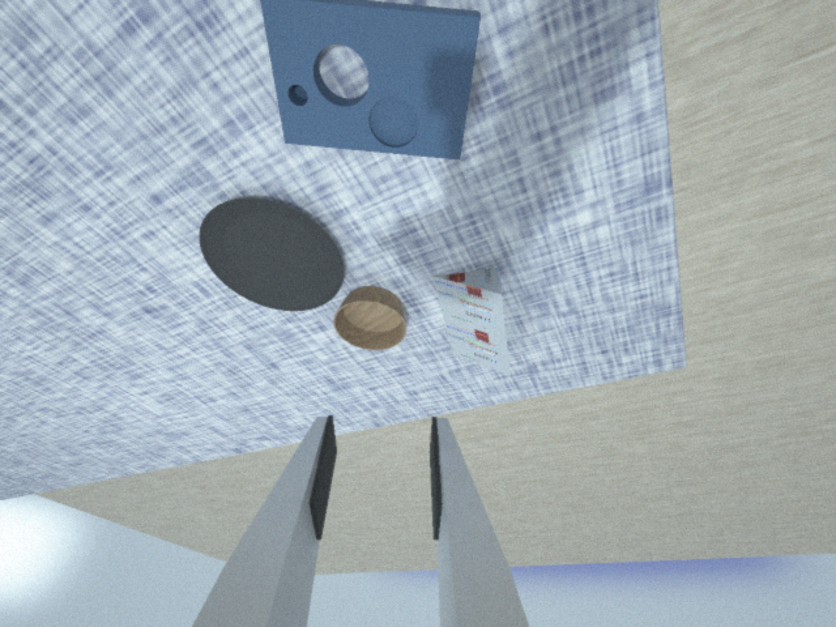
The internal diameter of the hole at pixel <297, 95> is 1.4 centimetres.
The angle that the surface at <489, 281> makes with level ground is 90°.
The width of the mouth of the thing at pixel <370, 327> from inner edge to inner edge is 7.7 centimetres.
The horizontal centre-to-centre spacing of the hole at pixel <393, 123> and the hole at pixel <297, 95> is 7.0 centimetres.
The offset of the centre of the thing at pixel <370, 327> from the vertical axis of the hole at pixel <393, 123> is 21.4 centimetres.
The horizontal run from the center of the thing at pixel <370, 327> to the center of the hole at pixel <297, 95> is 23.1 centimetres.
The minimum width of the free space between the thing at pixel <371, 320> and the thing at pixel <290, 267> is 1.0 centimetres.
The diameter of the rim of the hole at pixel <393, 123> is 3.6 centimetres.
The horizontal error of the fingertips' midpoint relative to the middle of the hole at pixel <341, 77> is 6.7 centimetres.
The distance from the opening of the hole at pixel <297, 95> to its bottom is 1.5 centimetres.
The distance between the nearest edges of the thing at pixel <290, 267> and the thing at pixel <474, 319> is 9.0 centimetres.
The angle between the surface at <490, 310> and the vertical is 60°.
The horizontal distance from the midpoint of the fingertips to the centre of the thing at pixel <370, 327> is 21.6 centimetres.
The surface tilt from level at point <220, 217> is 23°.
